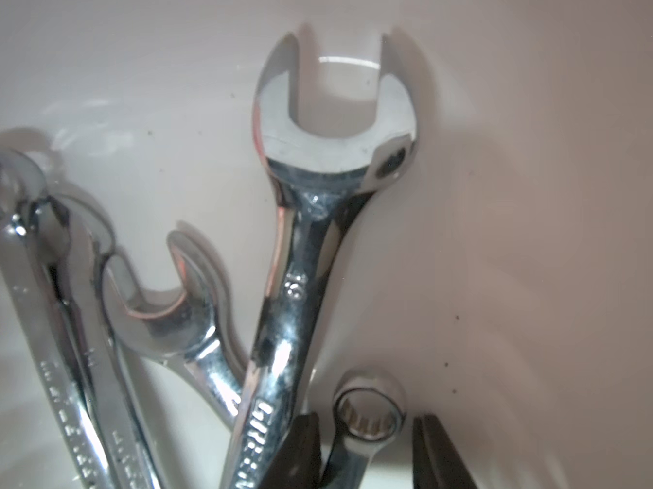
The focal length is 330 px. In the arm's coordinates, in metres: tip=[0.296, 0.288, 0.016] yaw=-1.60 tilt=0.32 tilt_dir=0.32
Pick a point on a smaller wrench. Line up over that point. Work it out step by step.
Smaller wrench: pixel (370, 394)
Going straight down, the gripper lands at: (375, 435)
Gap right in the picture ~ -0.001 m
Gap up in the picture ~ 0.011 m
Picture right, in the arm's axes = (cos(yaw), sin(yaw)) = (cos(-1.60), sin(-1.60)) = (-0.029, -1.000)
Picture up, in the arm's axes = (-sin(yaw), cos(yaw)) = (1.000, -0.029)
Move = gap right * picture right + gap up * picture up = -0.001 * (-0.029, -1.000) + 0.011 * (1.000, -0.029) = (0.011, 0.001) m
New position = tip + move = (0.296, 0.288) + (0.011, 0.001) = (0.307, 0.289) m
Distance to move = sqrt(0.011**2 + 0.001**2) = 0.011 m
Lined up before the move (within 0.02 m)? 0.011 < 0.02, so yes
